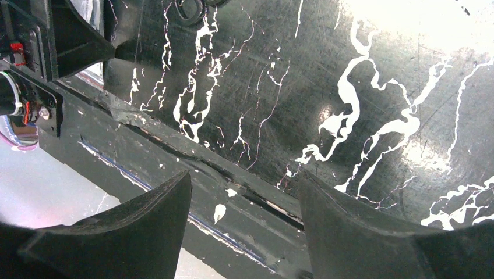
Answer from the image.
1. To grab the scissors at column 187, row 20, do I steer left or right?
Left
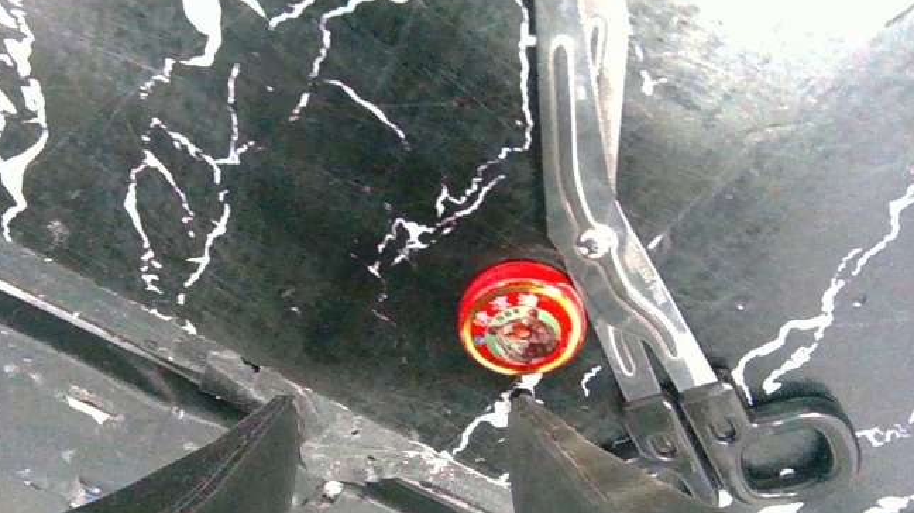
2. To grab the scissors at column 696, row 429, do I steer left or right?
Right
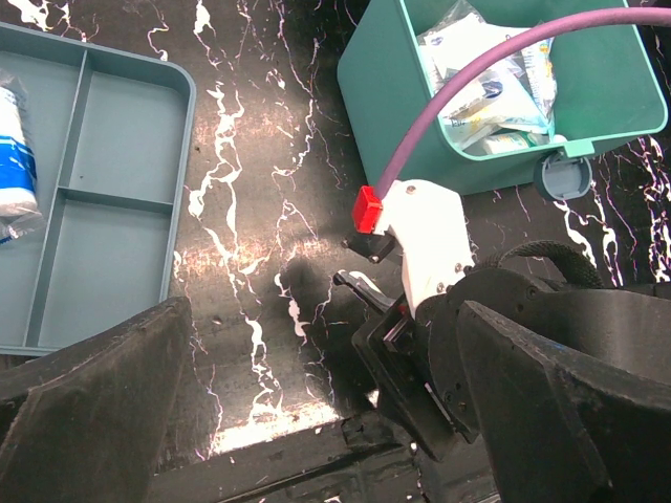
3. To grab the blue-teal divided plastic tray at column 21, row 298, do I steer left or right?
Left
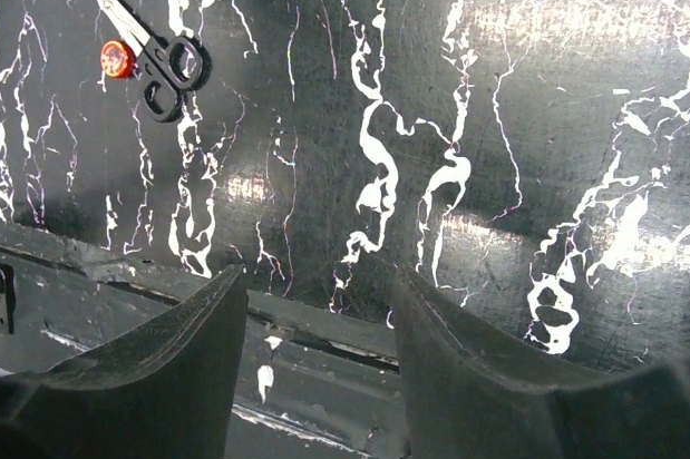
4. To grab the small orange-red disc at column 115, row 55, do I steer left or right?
Left
